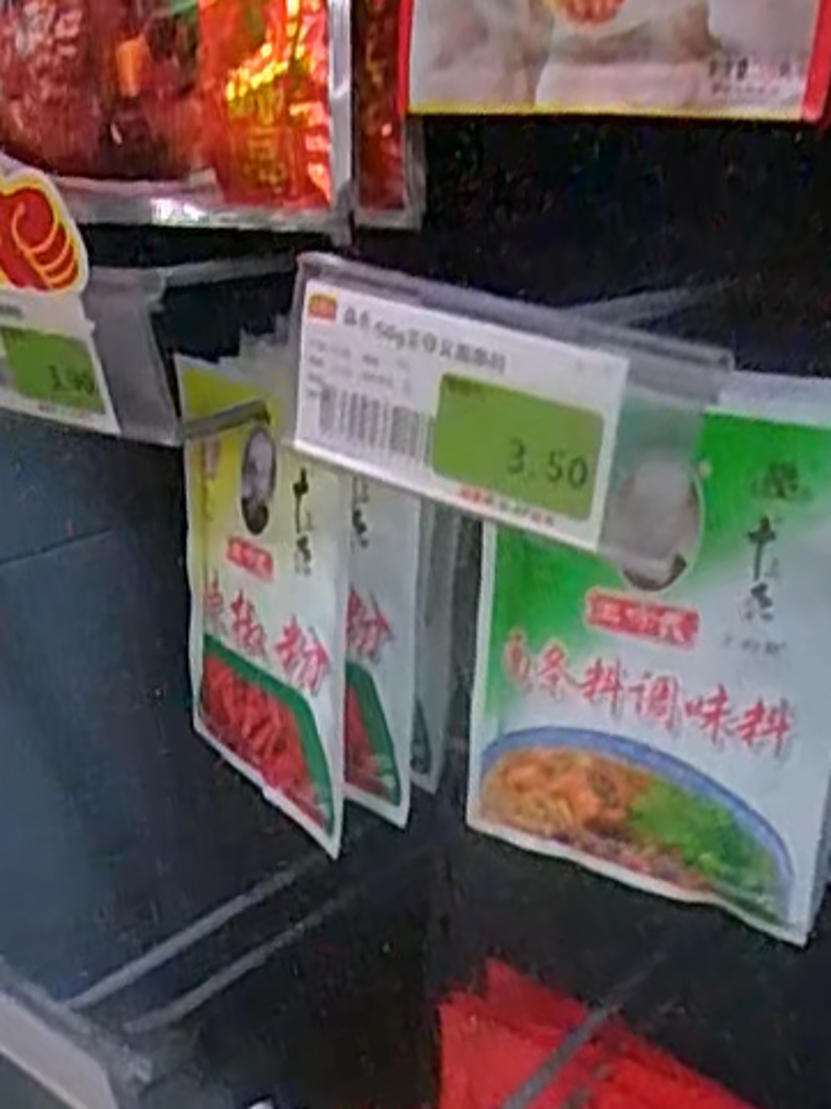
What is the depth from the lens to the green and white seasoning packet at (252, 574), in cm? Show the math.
Edges: (255, 377), (277, 809)
Physical size across the view ~ 15.2 cm
Size in the image = sqrt((277 - 255)**2 + (809 - 377)**2) = 433 px
Focal length ~ 1340 px
Depth = focal length * physical size / size in the image = 1340 * 15.2 / 433 = 47.0 cm
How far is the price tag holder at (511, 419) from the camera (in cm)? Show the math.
Edges: (295, 372), (695, 469)
Physical size across the view ~ 8.7 cm
Size in the image = sqrt((695 - 295)**2 + (469 - 372)**2) = 412 px
Depth = focal length * physical size / size in the image = 1340 * 8.7 / 412 = 28.3 cm
